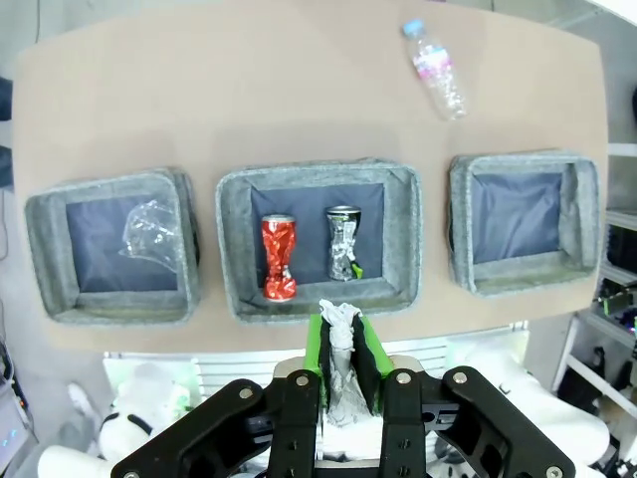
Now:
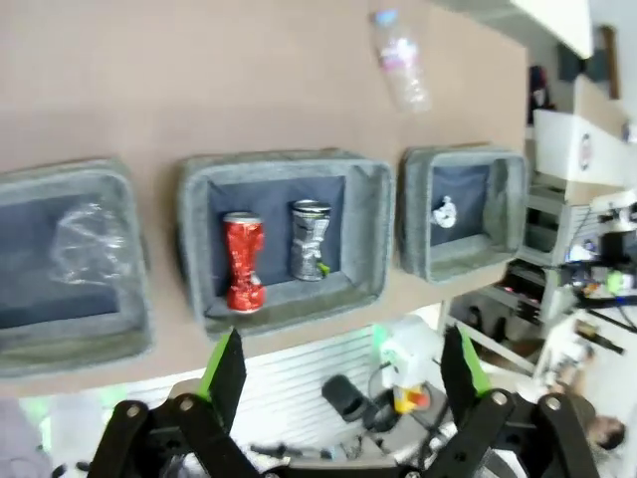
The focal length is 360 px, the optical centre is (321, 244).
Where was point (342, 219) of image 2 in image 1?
[383, 226]
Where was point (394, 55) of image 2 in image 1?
[422, 63]
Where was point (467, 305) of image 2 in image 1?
[591, 345]
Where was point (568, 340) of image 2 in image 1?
out of view
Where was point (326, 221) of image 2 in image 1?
[354, 224]
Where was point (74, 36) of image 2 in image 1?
[143, 77]
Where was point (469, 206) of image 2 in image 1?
[540, 220]
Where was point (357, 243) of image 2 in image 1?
[399, 250]
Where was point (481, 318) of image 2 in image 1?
[604, 360]
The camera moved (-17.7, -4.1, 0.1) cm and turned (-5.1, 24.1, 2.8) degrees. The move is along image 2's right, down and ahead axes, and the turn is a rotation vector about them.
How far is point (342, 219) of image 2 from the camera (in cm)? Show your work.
Same point in image 1: (383, 226)
Lens distortion: small
Corrected for the turn = (383, 226) rotated by (5.1, -24.1, -2.8) degrees = (227, 193)
Parallax in x = 227 - 342 = -115 px
Pixels from centre = 227 - 321 = -94 px
Depth = (focal length · move right - pixels from centre · move ahead) / parallax = (360 · (-17.7) - (-94) · 0.1) / (-115) = (-6372 - (-9.4)) / (-115) = -6362.6 / (-115) = 55.3 cm
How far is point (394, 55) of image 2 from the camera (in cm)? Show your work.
Same point in image 1: (422, 63)
Lens distortion: too large to triangulate
Depth ≈ 48.1 cm
